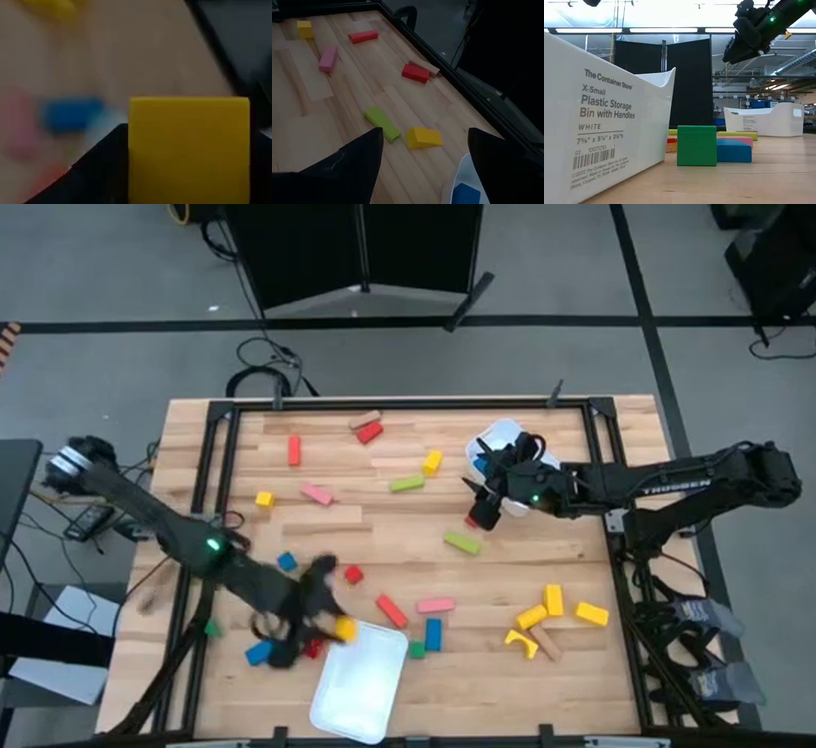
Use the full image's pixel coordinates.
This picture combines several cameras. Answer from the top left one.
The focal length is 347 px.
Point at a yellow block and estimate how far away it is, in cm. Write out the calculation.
Location: (188, 154)
Edge pixels: (129, 157), (250, 157)
Span in the image = 250 − 129 = 121 px
Actual span ≈ 3.0 cm
Depth = focal length × actual span ÷ span in the image = 347 × 3.0 ÷ 121 = 8.6 cm
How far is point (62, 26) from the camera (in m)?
0.424
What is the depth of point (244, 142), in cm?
8.6
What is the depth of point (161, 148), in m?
0.087
